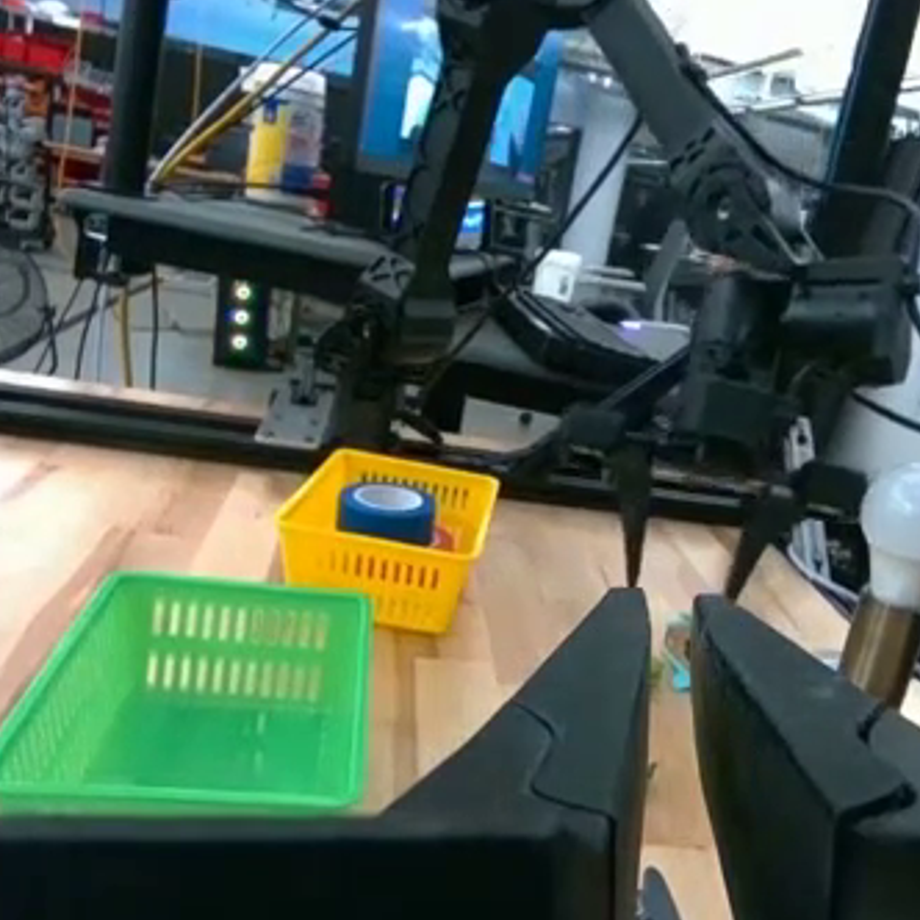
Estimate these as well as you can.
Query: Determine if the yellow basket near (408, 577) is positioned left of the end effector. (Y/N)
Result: Y
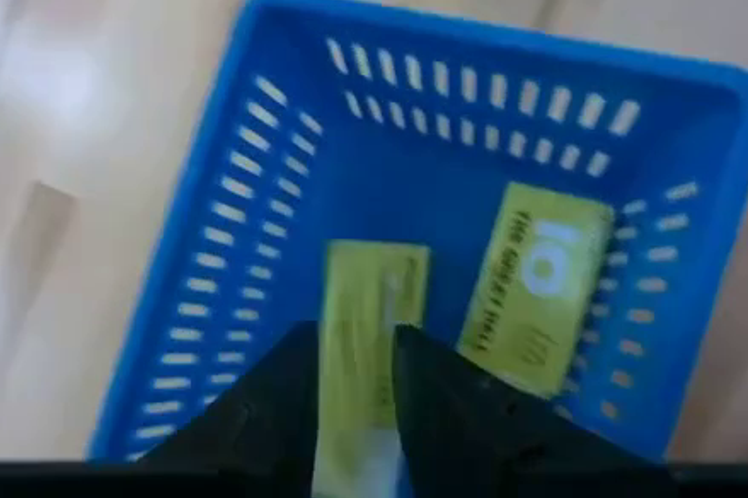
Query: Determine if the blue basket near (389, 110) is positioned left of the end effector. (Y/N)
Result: N
